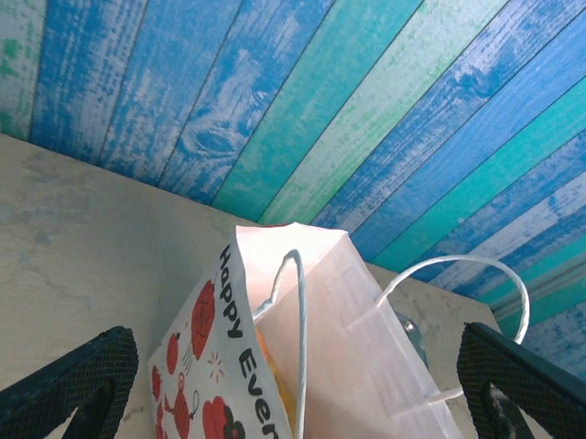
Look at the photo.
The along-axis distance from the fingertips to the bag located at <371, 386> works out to 13.0 centimetres.
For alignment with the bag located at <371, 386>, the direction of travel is right.
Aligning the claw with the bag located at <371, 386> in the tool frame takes 6.2 centimetres right and 18.3 centimetres down.
